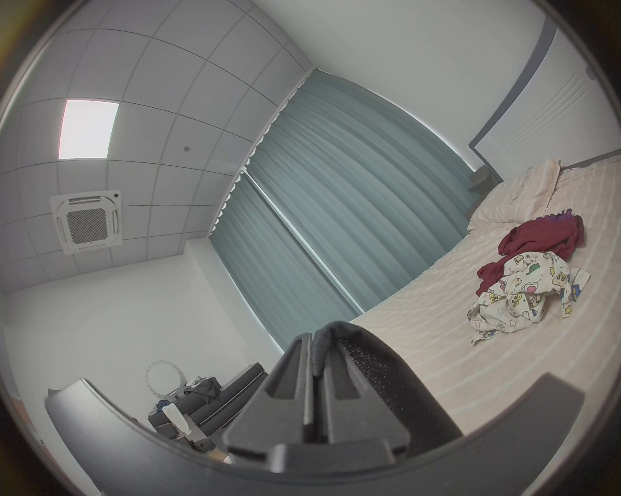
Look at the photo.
the spot at pixel <407, 127> distance from lens: 1.28 metres
the spot at pixel <185, 253>–the spot at pixel <364, 224> distance: 3.09 metres
camera range to the spot at pixel <335, 255>: 1.83 metres
depth to the spot at pixel <364, 224>: 1.64 metres
